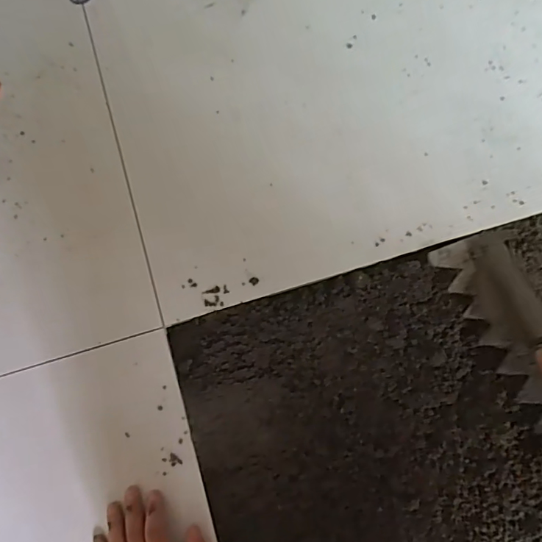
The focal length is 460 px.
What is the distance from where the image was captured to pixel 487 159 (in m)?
0.612

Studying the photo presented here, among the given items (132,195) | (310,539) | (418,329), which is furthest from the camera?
(132,195)

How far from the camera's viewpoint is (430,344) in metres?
0.539

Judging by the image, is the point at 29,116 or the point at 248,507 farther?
the point at 29,116

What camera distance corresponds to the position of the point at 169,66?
2.198 feet

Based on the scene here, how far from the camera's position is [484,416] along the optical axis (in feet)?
1.666

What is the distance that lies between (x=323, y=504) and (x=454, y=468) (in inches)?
5.87

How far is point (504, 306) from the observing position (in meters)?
0.537

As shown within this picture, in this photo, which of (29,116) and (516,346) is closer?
(516,346)

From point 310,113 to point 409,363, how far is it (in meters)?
0.351

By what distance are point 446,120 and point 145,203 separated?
16.16 inches

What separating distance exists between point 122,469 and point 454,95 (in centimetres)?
63.3

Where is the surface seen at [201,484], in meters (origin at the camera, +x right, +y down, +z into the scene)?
(-0.079, 0.243, 0.511)

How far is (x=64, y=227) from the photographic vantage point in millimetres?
604

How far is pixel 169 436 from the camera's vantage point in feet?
1.722

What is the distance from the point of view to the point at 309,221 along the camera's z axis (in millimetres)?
595

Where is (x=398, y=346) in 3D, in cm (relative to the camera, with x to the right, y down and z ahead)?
(14.9, 8.9, 54.2)

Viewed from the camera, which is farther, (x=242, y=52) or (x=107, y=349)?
(x=242, y=52)

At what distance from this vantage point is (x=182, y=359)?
55.6 cm

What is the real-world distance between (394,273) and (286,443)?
9.55 inches

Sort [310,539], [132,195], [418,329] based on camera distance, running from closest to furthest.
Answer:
[310,539] → [418,329] → [132,195]

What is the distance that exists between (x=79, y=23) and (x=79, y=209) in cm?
29.2

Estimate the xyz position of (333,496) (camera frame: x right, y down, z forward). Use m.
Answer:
(0.070, 0.252, 0.501)
